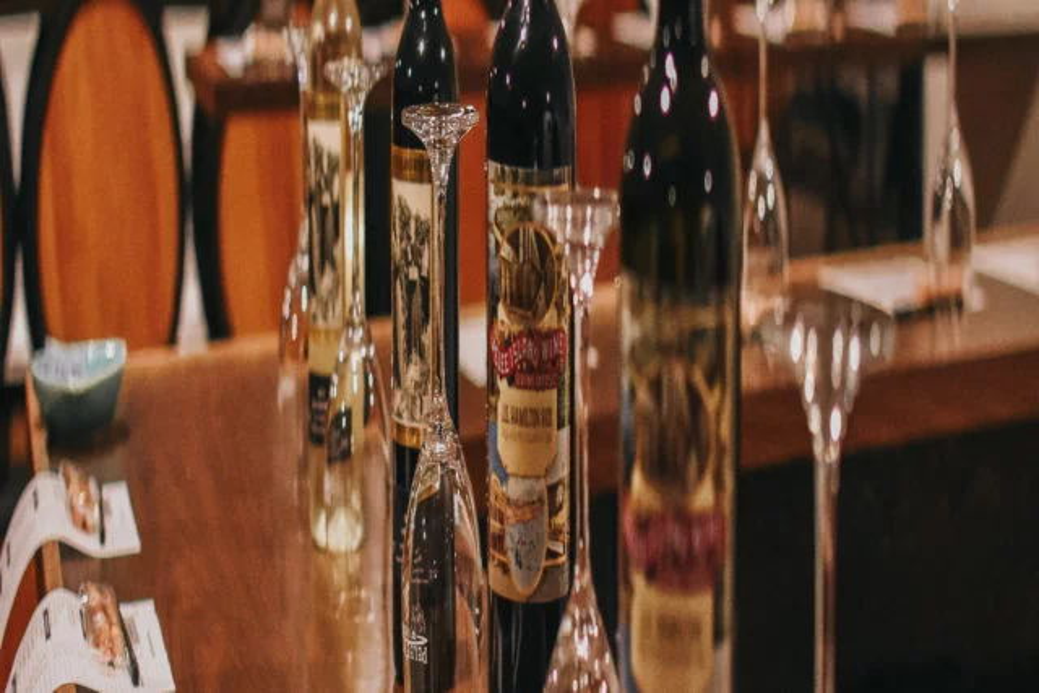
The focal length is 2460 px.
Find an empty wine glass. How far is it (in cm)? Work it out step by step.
Pixel: (359, 403)
Edges: (349, 57), (388, 646)
Apparent size = √((388 − 349)² + (646 − 57)²) = 590 px
Actual size ≈ 25.9 cm
Distance = focal length × actual size ÷ apparent size = 2460 × 25.9 ÷ 590 = 108.0 cm
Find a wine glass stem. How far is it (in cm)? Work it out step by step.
Pixel: (583, 437)
Edges: (580, 291), (580, 586)
Apparent size = 586 − 291 = 295 px
Actual size ≈ 10.3 cm
Distance = focal length × actual size ÷ apparent size = 2460 × 10.3 ÷ 295 = 85.9 cm
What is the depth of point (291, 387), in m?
1.170
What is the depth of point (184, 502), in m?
1.142
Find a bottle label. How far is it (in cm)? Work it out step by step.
Pixel: (526, 390)
Edges: (523, 169), (533, 601)
Apparent size = √((533 − 523)² + (601 − 169)²) = 432 px
Actual size ≈ 16.5 cm
Distance = focal length × actual size ÷ apparent size = 2460 × 16.5 ÷ 432 = 94.0 cm
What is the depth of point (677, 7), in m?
0.888
